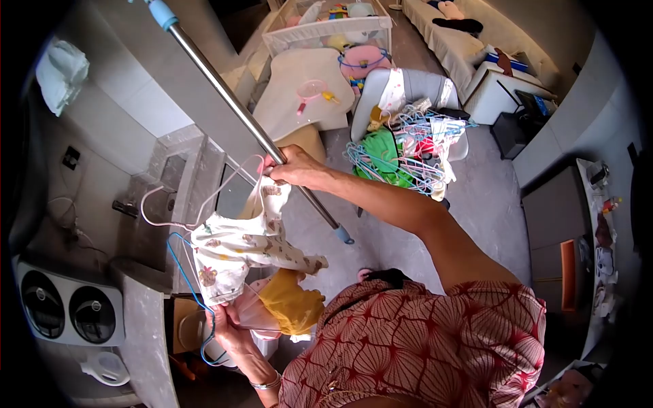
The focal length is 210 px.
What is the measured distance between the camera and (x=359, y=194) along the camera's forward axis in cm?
33.4

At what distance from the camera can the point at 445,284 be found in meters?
0.201

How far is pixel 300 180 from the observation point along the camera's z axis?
339 mm

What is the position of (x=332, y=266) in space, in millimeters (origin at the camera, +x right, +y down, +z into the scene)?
(34, 418, 1346)

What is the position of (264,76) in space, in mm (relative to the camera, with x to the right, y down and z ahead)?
(-608, -1214, 1675)

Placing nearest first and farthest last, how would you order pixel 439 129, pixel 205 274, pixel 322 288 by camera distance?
pixel 205 274
pixel 439 129
pixel 322 288

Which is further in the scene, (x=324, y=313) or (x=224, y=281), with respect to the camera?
(x=324, y=313)

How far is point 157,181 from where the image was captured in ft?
2.560

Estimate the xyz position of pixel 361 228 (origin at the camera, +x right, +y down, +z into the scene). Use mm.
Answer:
(217, 161, 1333)

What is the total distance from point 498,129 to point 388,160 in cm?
126.7

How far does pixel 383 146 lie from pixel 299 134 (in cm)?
64.7

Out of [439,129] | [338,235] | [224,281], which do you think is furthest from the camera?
[439,129]

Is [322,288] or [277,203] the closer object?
[277,203]

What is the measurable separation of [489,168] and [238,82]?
6.691 ft

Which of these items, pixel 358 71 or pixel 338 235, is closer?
pixel 338 235

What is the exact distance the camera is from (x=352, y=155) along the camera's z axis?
2.811ft

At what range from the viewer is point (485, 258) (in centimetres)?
19.5

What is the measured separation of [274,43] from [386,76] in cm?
138.5

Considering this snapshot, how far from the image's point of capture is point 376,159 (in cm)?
82.6

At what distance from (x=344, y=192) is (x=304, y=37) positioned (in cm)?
186.0

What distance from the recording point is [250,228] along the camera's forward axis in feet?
1.084

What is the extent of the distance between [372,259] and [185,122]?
1.270 metres

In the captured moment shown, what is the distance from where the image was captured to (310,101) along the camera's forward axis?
4.117 ft
